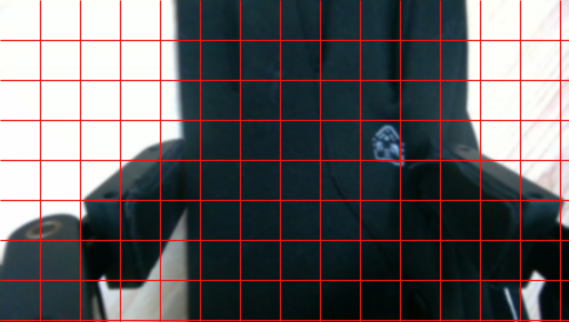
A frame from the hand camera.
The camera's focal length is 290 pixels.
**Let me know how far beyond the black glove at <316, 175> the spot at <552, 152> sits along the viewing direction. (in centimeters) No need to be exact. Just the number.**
2

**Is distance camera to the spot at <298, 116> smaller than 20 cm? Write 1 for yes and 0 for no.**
1

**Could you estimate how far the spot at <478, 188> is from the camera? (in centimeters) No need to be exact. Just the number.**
7

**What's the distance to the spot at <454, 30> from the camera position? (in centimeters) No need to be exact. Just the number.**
11

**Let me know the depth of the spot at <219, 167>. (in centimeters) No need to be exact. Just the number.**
10

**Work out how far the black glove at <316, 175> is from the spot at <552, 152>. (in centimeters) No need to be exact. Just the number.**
10

